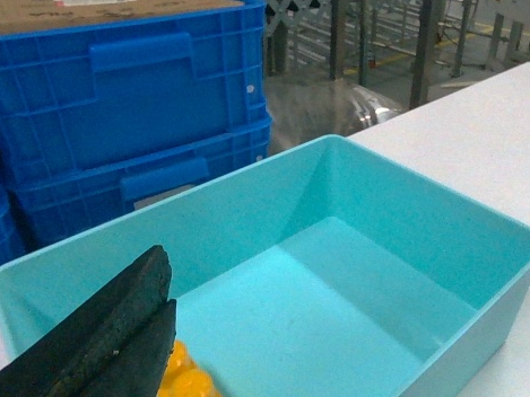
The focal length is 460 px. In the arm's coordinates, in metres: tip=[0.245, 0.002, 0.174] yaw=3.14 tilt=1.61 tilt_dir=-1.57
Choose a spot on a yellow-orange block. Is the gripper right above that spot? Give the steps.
Yellow-orange block: pixel (189, 386)
Going straight down, the gripper lands: below the image
Error right in the image ≈ -0.086 m
Error up in the image ≈ 0.098 m
Image right, in the arm's axes = (cos(yaw), sin(yaw)) = (cos(3.14), sin(3.14)) = (-1.000, 0.002)
Image up, in the arm's axes = (-sin(yaw), cos(yaw)) = (-0.002, -1.000)
Move = error right × image right + error up × image up = -0.086 × (-1.000, 0.002) + 0.098 × (-0.002, -1.000) = (0.086, -0.098) m
New position = tip + move = (0.245, 0.002) + (0.086, -0.098) = (0.331, -0.096) m
Length of the move = √(0.086² + (-0.098)²) = 0.130 m
Lined up (within 0.02 m)? 0.130 ≥ 0.02, so no
